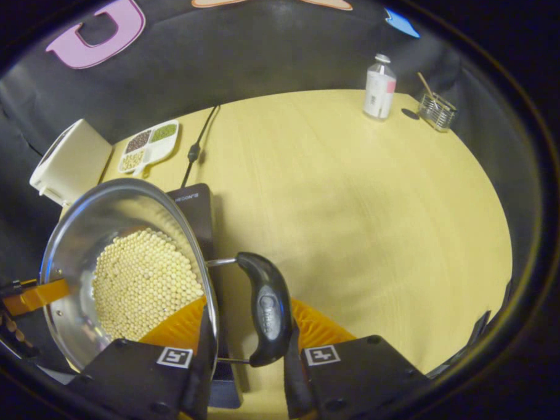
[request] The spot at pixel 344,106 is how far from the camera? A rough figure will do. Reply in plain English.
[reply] The range from the camera to the spot at pixel 344,106 is 0.40m.
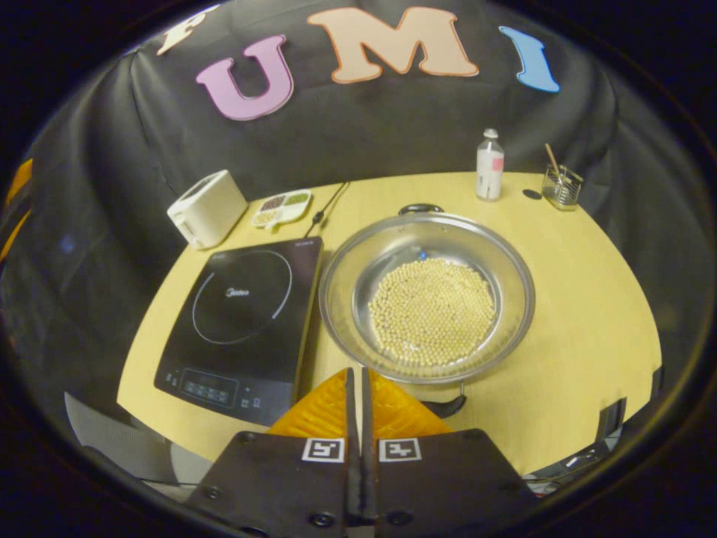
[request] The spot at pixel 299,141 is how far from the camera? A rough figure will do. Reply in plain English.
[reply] The range from the camera to the spot at pixel 299,141 is 0.55m.
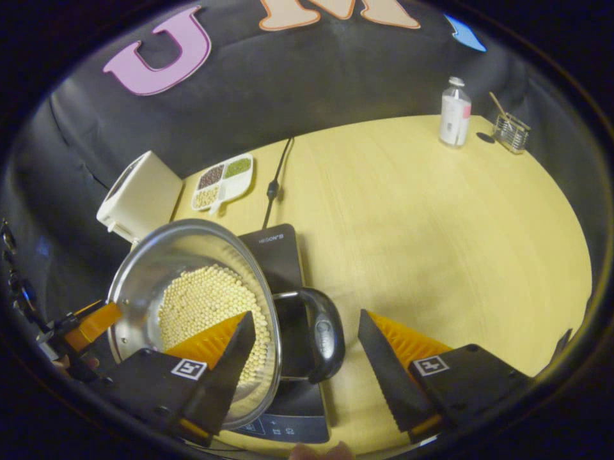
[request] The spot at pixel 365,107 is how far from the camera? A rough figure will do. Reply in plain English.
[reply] The range from the camera to the spot at pixel 365,107 is 0.41m.
